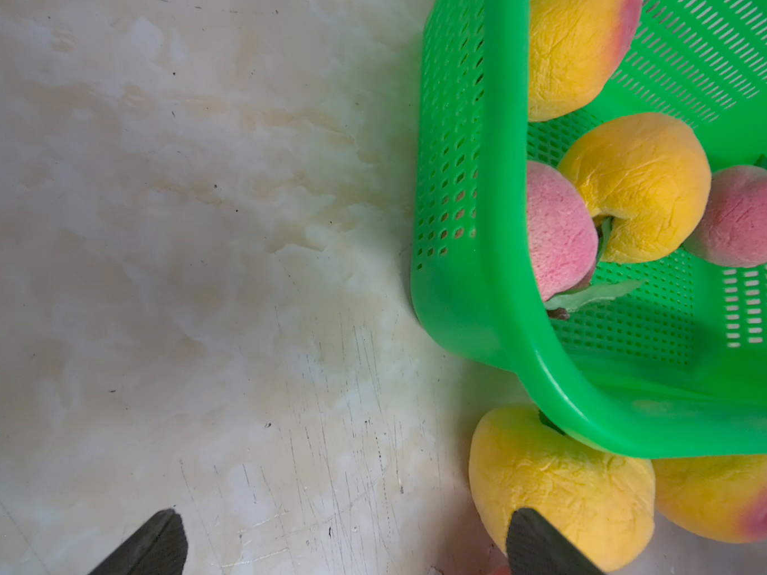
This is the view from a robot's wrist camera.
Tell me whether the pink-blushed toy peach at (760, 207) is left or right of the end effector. Right, as far as I can tell.
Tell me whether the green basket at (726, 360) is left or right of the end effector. Right, as far as I can tell.
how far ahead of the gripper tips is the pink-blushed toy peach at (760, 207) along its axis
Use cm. About 20.1 centimetres, forward only.
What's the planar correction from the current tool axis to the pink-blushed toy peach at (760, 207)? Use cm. It's 29.0 centimetres right and 3.8 centimetres up.
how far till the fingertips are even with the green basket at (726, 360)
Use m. 0.201 metres in the pointing direction.
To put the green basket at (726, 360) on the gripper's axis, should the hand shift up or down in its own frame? You'd move down.
